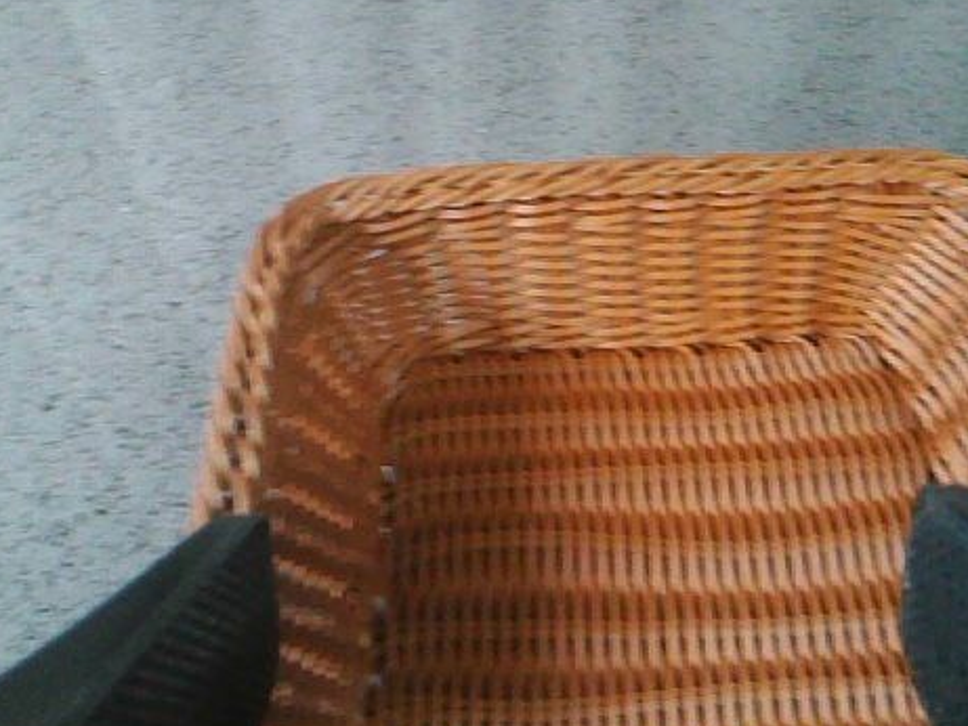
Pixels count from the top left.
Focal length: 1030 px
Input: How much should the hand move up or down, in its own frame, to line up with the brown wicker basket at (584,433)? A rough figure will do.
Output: Move 8 cm down.
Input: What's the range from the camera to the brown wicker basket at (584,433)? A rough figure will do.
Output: The depth is 33 cm.
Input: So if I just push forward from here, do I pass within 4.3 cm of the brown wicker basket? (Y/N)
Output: N
